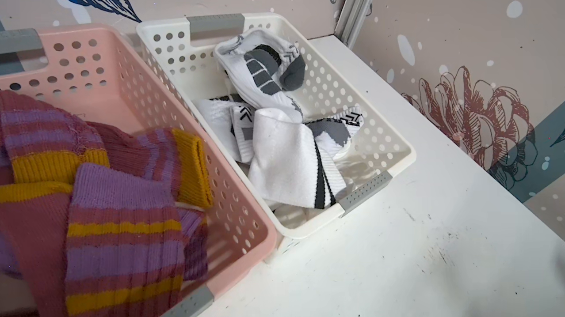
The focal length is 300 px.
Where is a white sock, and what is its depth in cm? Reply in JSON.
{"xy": [295, 175], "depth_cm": 27.3}
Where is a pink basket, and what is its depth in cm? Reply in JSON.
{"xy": [97, 81], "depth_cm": 33.9}
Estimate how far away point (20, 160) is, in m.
0.24
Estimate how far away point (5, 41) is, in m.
0.27
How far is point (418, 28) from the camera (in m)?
0.60
